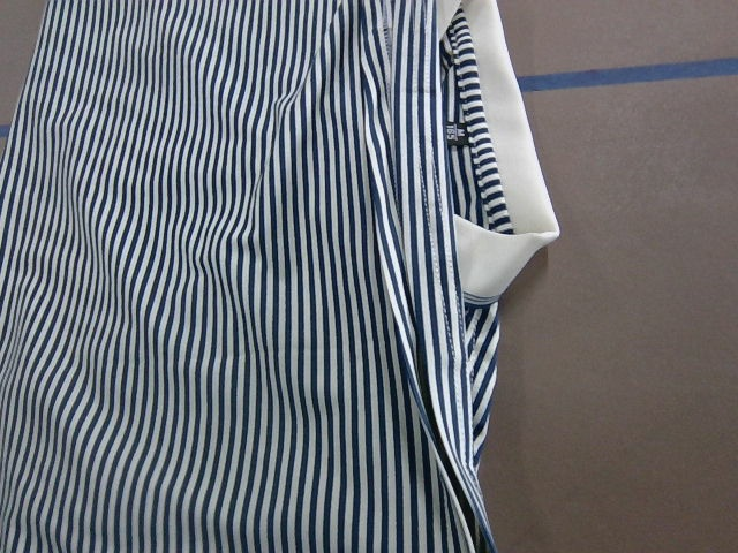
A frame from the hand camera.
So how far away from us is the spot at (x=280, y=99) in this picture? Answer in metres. 0.318 m.
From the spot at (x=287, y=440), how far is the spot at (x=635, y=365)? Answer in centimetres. 16.1 cm.
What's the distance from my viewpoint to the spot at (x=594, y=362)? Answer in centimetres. 23.7 cm.
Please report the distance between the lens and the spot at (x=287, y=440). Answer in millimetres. 253 mm.
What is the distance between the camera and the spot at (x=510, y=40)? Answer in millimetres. 302 mm.
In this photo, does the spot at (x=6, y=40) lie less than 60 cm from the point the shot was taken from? Yes.
